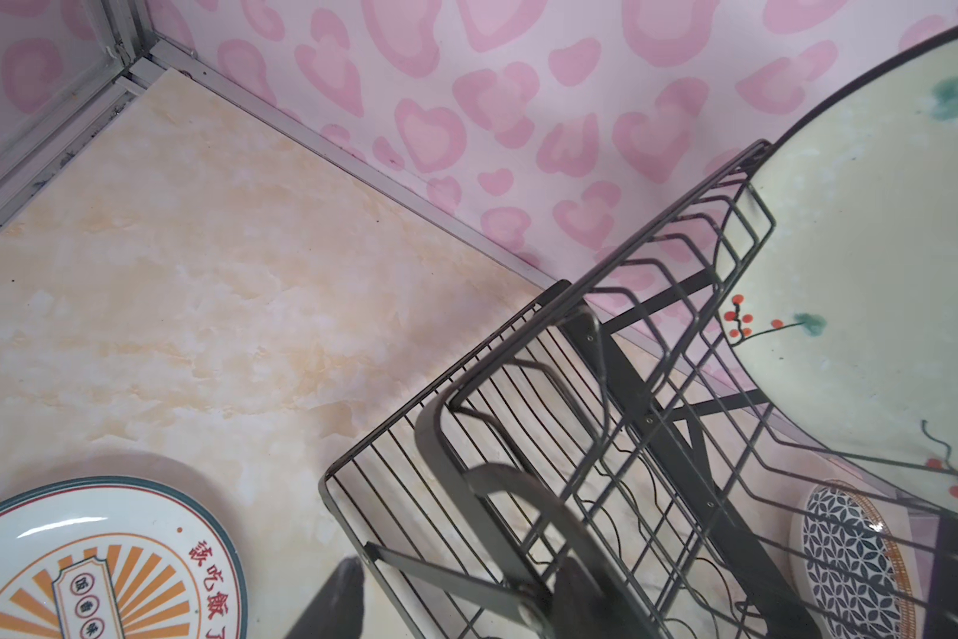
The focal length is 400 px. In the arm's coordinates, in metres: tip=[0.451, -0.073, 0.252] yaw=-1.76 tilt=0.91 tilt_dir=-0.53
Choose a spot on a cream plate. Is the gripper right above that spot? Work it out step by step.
Cream plate: at (77, 599)
Spot straight below the gripper: (329, 536)
Gap right in the image: about -0.143 m
Gap up in the image: about -0.030 m
Image right, in the arm's axes = (cos(yaw), sin(yaw)) = (cos(-1.76), sin(-1.76)) = (-0.188, -0.982)
Image up, in the arm's axes = (-sin(yaw), cos(yaw)) = (0.982, -0.188)
Move = gap right * image right + gap up * image up = -0.143 * (-0.188, -0.982) + (-0.030) * (0.982, -0.188) = (-0.003, 0.146) m
New position = tip + move = (0.451, -0.073) + (-0.003, 0.146) = (0.448, 0.073) m
Distance to move = sqrt((-0.003)^2 + 0.146^2) = 0.146 m
Lined up (within 0.02 m)? 0.146 >= 0.02, so no
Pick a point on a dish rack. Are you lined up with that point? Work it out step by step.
Dish rack: at (542, 424)
Spot straight below the gripper: (329, 536)
Gap right in the image: about 0.191 m
Gap up in the image: about 0.094 m
Image right, in the arm's axes = (cos(yaw), sin(yaw)) = (cos(-1.76), sin(-1.76)) = (-0.188, -0.982)
Image up, in the arm's axes = (-sin(yaw), cos(yaw)) = (0.982, -0.188)
Move = gap right * image right + gap up * image up = 0.191 * (-0.188, -0.982) + 0.094 * (0.982, -0.188) = (0.056, -0.205) m
New position = tip + move = (0.451, -0.073) + (0.056, -0.205) = (0.507, -0.278) m
Distance to move = sqrt(0.056^2 + (-0.205)^2) = 0.213 m
Lined up (within 0.02 m)? 0.213 >= 0.02, so no
